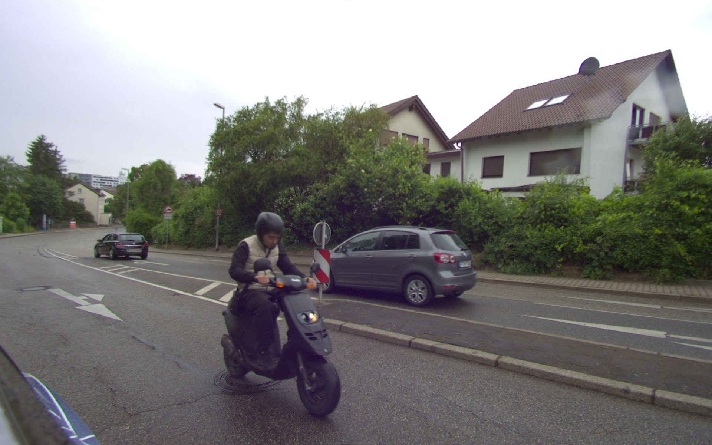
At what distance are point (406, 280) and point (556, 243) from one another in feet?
24.2

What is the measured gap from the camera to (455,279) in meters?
6.82

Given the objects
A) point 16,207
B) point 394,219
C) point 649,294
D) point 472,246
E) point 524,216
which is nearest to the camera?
point 472,246

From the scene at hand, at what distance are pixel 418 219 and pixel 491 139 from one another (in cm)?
1024

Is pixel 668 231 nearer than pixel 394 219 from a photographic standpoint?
Yes

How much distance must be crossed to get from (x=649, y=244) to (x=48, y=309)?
1487 cm

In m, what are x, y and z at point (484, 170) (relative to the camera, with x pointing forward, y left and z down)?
(25.00, -9.04, -3.33)

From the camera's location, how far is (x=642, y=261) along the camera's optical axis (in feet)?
35.5

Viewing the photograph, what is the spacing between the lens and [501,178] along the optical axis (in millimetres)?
23530

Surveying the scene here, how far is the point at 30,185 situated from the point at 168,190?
53.2 meters

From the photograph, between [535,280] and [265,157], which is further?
[265,157]

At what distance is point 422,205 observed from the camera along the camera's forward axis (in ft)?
54.1

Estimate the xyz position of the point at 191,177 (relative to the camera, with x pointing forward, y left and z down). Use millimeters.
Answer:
(60174, 25797, -6936)

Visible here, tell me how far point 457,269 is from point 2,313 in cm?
826

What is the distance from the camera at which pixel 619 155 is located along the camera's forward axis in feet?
67.7

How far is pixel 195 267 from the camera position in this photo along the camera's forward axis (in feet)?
53.3

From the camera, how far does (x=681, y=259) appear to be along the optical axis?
10.4 m

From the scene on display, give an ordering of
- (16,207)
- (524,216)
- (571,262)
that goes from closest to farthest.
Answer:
(571,262) → (524,216) → (16,207)

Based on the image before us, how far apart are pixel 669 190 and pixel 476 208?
5969mm

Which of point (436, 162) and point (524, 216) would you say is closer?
point (524, 216)

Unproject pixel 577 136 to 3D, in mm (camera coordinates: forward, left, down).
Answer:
(19747, -12145, -4388)

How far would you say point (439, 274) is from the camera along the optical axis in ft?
22.9

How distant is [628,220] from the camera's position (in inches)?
455
